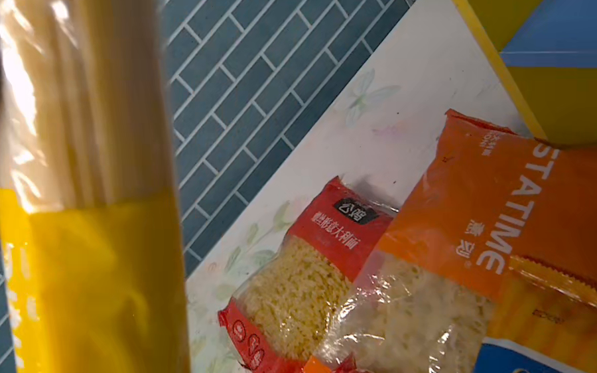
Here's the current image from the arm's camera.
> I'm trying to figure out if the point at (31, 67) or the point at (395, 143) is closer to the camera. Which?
the point at (31, 67)
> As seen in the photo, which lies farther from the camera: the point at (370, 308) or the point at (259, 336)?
the point at (259, 336)
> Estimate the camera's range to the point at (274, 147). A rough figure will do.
31 inches
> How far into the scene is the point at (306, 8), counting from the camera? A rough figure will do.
30 inches
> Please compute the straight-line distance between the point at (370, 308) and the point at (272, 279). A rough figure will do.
5 inches
